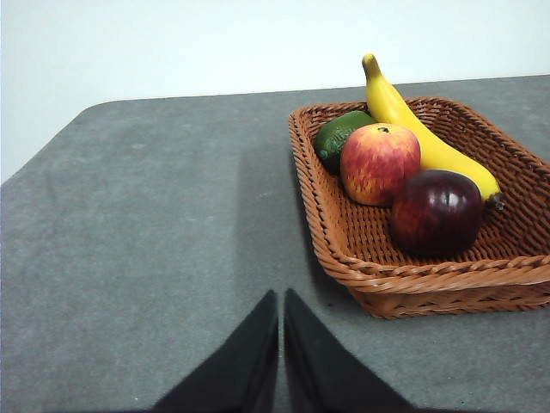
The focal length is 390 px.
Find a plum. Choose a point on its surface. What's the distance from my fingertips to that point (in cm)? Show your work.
Where the fingertips would meet: pixel (284, 300), depth ≈ 12.3 cm
Plum: pixel (436, 212), depth ≈ 26.6 cm
Forward = object depth - fingertip depth = 26.6 - 12.3 = 14.3 cm
Right of the fingertips ≈ 10.4 cm
Down from the fingertips ≈ -2.6 cm
Total distance = √(forward² + right² + down²) = √(14.3² + 10.4² + (-2.6)²) = 17.9 cm
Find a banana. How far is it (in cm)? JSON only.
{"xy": [426, 132], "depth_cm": 38.1}
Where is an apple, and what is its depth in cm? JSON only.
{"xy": [380, 163], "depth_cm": 32.2}
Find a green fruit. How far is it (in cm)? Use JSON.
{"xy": [339, 138], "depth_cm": 38.4}
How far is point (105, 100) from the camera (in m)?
0.692
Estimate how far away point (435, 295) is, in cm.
23.5
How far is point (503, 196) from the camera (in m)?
0.331
